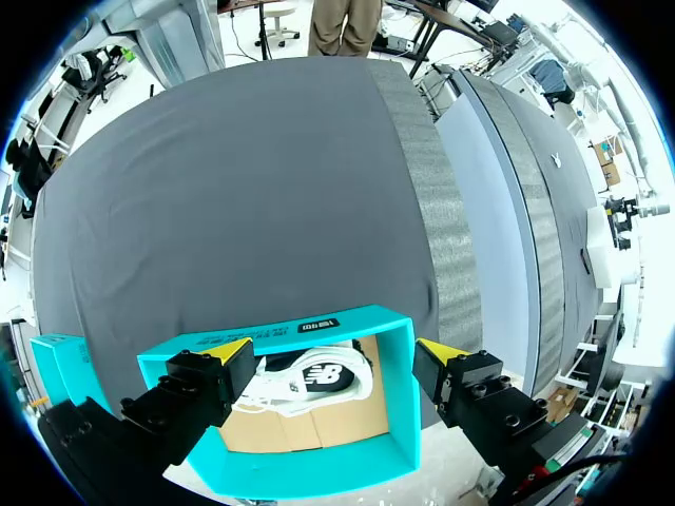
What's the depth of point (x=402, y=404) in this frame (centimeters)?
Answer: 28.2 centimeters
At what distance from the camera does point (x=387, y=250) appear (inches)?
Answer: 15.6 inches
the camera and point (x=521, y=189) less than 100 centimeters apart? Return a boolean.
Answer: true
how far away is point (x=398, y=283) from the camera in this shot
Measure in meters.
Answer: 0.393 meters
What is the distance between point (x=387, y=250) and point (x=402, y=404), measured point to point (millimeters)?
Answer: 267 millimeters
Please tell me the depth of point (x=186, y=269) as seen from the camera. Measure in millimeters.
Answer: 340 millimeters
